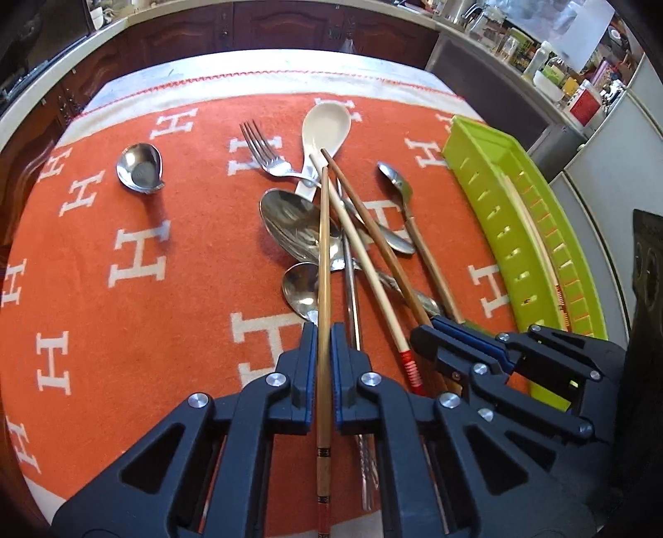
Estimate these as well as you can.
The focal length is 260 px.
The distance separating the cream ceramic spoon at (325, 122) and the fork at (263, 151) is roughly 5.8 cm.
The camera depth at point (407, 361) is 13.1 cm.
By my estimate, the large steel spoon at (292, 221) is 14.7 cm from the camera.
Between the cream ceramic spoon at (325, 122) and the light brown chopstick at (324, 256), the nearer to the camera turns out to be the light brown chopstick.
The range from the camera to the fork at (263, 151) is 18.9 cm.
From the viewpoint of this photo, point (238, 101) is 22.5 cm away.
Between the wooden-handled spoon at (404, 194) and the pale chopstick at (361, 256), the greater distance from the camera belongs to the wooden-handled spoon.
Seen from the camera, the small steel spoon at (139, 167) lies at a depth of 15.9 cm.
